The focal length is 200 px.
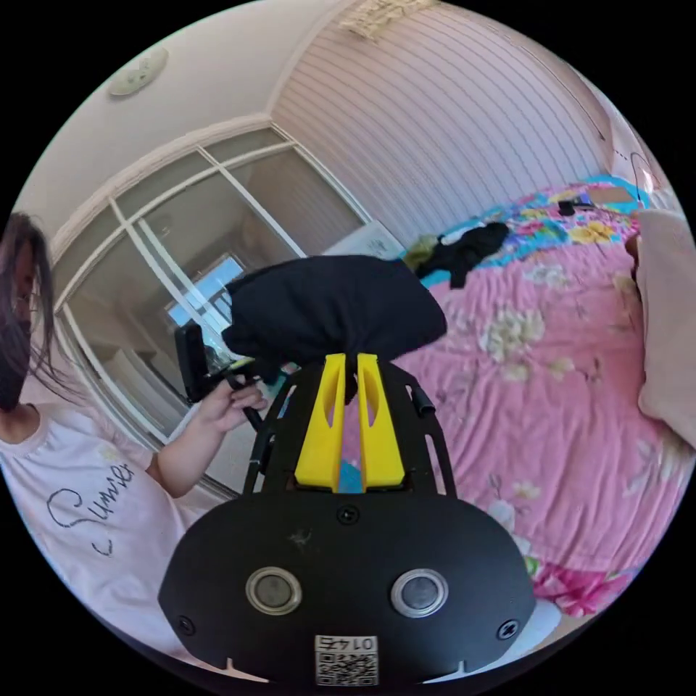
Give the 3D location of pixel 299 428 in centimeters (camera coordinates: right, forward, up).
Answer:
(-2.0, 7.5, -2.8)

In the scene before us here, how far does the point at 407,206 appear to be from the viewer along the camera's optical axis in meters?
1.798

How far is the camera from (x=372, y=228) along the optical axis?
2066 mm

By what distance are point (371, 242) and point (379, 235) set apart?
18.4 cm

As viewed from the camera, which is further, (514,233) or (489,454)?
(514,233)

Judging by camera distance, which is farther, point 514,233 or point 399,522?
point 514,233

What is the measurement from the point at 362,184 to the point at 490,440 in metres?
2.580

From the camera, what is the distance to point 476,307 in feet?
1.982

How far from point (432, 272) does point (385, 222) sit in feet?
4.821

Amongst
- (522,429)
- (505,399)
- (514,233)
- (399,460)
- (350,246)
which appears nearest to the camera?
(399,460)

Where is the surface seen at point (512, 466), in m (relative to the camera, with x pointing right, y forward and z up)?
(0.266, 0.241, -0.180)

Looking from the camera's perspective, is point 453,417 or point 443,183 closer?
point 453,417

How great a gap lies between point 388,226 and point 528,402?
2.448 m

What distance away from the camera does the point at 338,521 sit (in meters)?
0.042

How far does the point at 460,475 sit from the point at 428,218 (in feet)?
7.582

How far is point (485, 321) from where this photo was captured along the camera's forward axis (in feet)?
1.772

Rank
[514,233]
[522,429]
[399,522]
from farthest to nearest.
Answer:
[514,233] > [522,429] > [399,522]

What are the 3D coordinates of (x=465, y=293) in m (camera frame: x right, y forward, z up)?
(0.452, 0.701, 0.245)

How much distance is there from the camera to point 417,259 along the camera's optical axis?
1.407 meters

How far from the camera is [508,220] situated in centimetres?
89.8

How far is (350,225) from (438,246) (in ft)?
4.241

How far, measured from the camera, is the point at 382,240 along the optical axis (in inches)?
82.49

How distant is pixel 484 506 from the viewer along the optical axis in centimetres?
22.9
